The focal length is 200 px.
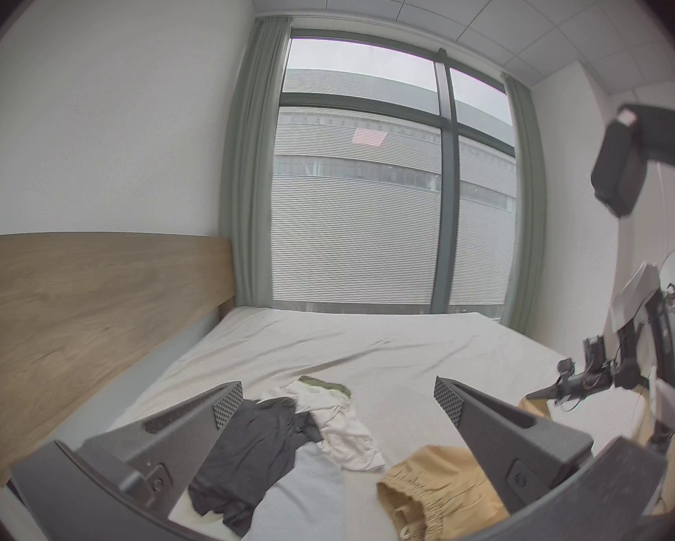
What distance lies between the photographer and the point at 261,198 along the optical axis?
1238mm

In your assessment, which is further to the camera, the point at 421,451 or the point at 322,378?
the point at 322,378

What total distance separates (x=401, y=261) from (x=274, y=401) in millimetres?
1411

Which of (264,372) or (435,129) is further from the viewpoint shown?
(435,129)

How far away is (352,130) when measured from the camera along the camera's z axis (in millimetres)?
1461

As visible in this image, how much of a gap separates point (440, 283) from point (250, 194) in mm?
1592

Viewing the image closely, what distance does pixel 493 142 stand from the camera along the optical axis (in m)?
1.541

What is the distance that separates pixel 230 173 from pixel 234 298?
2.796ft

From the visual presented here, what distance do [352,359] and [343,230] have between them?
996 millimetres

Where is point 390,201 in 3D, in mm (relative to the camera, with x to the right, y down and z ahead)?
(418, -551, 1568)

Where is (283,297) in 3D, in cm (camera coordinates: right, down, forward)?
(-40.9, 20.3, 150.6)

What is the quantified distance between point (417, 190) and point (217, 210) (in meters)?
1.521

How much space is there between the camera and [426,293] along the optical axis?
5.579ft

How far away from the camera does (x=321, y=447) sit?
36.2 cm

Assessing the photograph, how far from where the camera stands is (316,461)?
334 millimetres

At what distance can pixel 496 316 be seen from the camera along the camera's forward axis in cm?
167.0

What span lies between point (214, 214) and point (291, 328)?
2.888ft

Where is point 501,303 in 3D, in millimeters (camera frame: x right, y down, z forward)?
(1594, 306, 1658)

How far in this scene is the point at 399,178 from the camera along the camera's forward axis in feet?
5.103

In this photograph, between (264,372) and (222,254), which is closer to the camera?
(264,372)

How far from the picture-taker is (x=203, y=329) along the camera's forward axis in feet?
3.352

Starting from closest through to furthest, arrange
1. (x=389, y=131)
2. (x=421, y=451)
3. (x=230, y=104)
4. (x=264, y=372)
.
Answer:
(x=421, y=451), (x=264, y=372), (x=230, y=104), (x=389, y=131)

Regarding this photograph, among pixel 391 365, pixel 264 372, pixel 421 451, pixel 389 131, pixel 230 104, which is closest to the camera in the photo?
pixel 421 451
